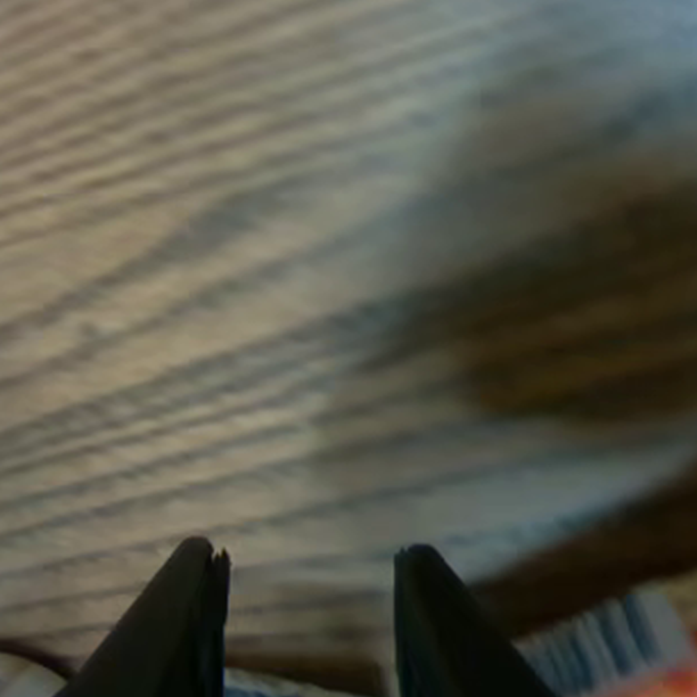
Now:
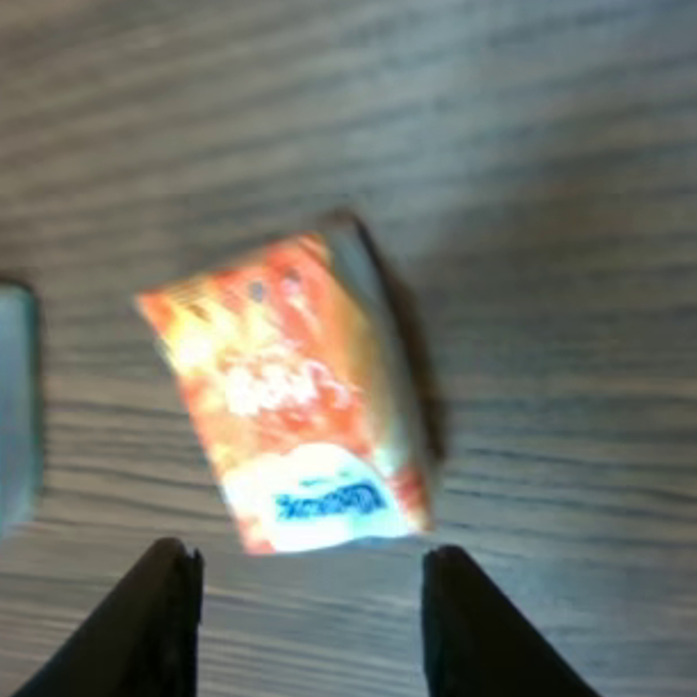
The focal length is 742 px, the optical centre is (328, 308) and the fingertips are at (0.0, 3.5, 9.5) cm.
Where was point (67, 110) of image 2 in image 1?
[430, 426]
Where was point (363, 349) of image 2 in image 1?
out of view
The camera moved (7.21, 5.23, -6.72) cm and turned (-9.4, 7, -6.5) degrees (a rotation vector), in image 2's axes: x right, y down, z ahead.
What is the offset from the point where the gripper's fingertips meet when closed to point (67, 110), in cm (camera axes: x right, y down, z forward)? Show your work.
Same point in image 1: (430, 426)
Lens distortion: small
Without the rotation = (430, 426) rotated by (9.4, -7, 6.5) degrees = (331, 308)
Disparity in x = 331 − 67 = 264 px
Pixels from centre = 331 − 328 = 3 px
Depth = (focal length × move right − pixels from centre × move ahead) / disparity = (742 × 7.21 − 3 × (-6.72)) / 264 = (5349.82 − (-20.16)) / 264 = 5369.98 / 264 = 20.3 cm
Right of the camera = (x − centre x) × depth / focal length = (67 − 328) × 20.3 / 742 = -7.1 cm
Down from the camera = (y − centre y) × depth / focal length = (110 − 308) × 20.3 / 742 = -5.4 cm
Offset = (right, down, depth) − fingertips = (-7.1, -5.4, 20.3) − (0.0, 3.5, 9.5) = (-7.1, -8.9, 10.8) cm
Between the fingers? no
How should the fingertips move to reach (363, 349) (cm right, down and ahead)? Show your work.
Same point in image 1: out of view, so can't triangulate
Depth ≈ 16.7 cm
Right of the camera = (x − centre x) × depth / focal length = (363 − 328) × 16.7 / 742 = 0.8 cm
Down from the camera = (y − centre y) × depth / focal length = (349 − 308) × 16.7 / 742 = 0.9 cm
Offset = (right, down, depth) − fingertips = (0.8, 0.9, 16.7) − (0.0, 3.5, 9.5) = (0.8, -2.6, 7.2) cm
Between the fingers? no
